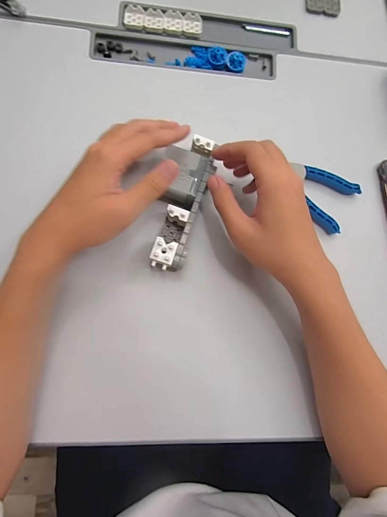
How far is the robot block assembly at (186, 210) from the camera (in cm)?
32.1
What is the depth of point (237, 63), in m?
0.37
